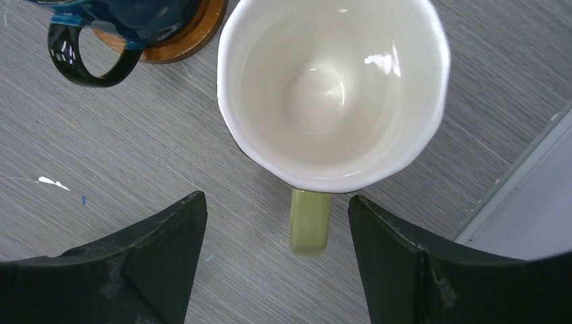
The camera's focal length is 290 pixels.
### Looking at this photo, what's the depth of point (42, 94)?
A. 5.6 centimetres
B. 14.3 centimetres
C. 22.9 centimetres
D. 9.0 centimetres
C

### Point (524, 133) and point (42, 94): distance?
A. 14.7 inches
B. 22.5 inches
A

